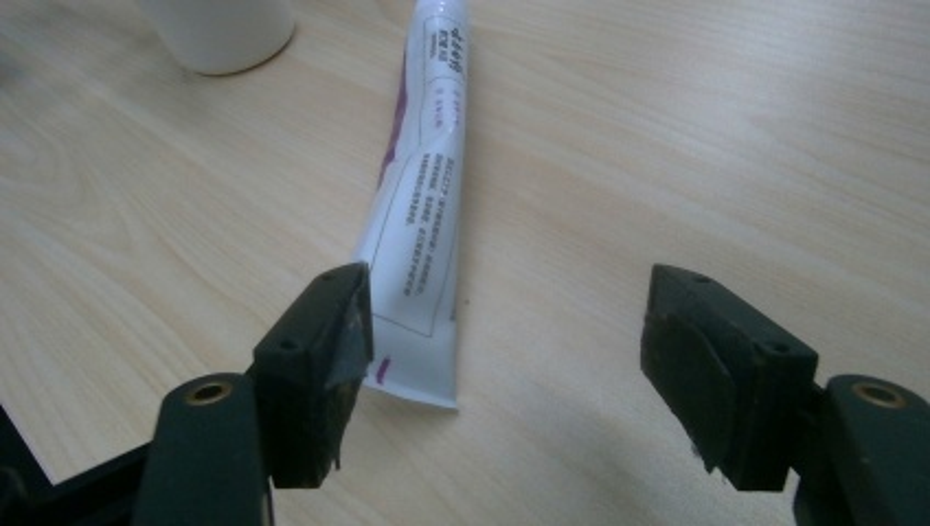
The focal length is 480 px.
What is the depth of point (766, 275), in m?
0.156
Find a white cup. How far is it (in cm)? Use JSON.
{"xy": [224, 36], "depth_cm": 23.8}
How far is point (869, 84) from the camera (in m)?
0.198
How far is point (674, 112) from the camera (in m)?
0.203
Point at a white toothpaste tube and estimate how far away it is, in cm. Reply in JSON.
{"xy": [409, 244], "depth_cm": 14.3}
